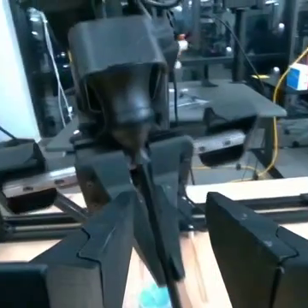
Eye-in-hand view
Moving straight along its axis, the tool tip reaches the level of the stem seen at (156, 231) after 32 mm.
